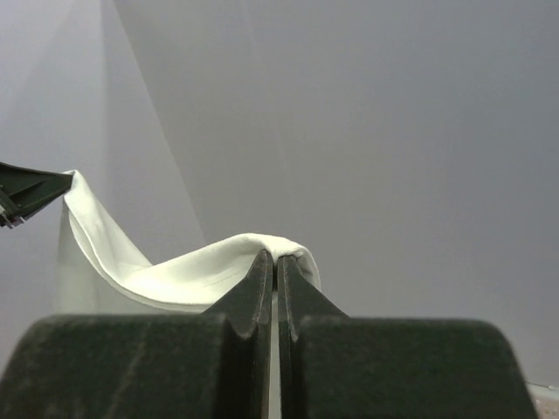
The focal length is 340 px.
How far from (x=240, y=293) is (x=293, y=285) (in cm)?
1.6

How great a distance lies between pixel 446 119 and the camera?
1.791 feet

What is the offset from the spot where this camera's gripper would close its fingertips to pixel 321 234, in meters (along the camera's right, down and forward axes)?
(0.101, 0.031, 0.668)

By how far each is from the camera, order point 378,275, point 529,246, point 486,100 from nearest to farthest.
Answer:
point 486,100 < point 529,246 < point 378,275

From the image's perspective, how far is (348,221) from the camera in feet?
2.469

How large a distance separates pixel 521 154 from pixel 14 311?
100.3 cm

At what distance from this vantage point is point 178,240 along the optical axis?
3.417 ft

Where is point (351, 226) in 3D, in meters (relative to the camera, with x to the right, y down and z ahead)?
(0.158, 0.029, 0.757)

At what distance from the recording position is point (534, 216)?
1.756ft

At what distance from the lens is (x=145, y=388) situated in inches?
1.18

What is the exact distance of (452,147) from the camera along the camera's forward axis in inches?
22.01

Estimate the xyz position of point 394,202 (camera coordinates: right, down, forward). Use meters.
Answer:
(0.223, -0.020, 0.668)

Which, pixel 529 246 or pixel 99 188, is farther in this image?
pixel 99 188

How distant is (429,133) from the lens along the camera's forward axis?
57.2 centimetres

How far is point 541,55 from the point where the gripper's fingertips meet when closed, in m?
0.507

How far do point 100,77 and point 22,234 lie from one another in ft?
1.329

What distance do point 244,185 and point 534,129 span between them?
61.5 cm

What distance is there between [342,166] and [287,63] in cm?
22.8

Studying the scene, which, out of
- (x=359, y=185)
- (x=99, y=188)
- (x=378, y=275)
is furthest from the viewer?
(x=99, y=188)

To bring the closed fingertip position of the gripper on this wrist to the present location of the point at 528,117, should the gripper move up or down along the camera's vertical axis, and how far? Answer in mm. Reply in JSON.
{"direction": "up", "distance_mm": 156}

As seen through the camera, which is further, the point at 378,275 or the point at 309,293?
the point at 378,275

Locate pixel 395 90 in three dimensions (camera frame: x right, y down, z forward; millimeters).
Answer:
(193, -206, 572)

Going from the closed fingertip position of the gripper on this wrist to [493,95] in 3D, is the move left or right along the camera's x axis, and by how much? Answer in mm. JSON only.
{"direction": "right", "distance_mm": 313}

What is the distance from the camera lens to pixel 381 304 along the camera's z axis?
809 mm

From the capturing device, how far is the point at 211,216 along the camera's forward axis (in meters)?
1.045

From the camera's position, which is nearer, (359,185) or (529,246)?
(529,246)

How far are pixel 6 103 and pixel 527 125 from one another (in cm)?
93.6
